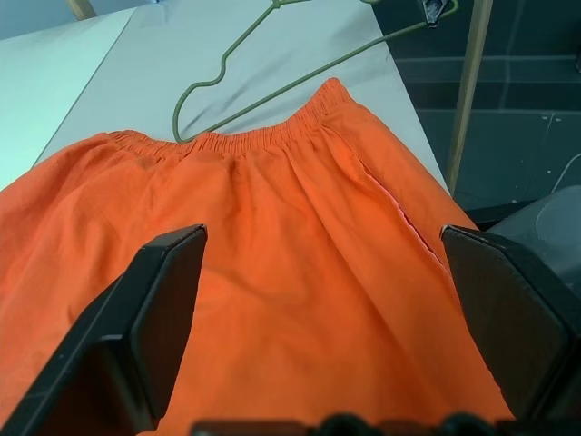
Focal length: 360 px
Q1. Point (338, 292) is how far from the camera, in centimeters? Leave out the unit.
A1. 19.1

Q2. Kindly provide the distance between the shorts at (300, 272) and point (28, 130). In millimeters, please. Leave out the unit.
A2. 416

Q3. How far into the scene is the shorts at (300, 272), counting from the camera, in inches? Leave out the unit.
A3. 8.0

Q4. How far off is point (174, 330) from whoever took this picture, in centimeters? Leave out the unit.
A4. 7.8

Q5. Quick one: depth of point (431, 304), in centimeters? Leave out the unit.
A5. 17.1

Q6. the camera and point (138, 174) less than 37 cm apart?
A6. Yes

